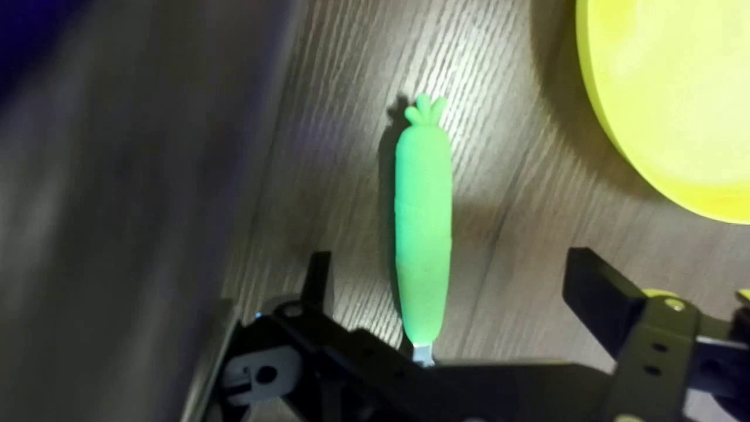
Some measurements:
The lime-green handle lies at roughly 6 in from the camera.
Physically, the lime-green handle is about 4 in in length.
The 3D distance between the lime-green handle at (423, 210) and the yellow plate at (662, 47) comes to 5 in.
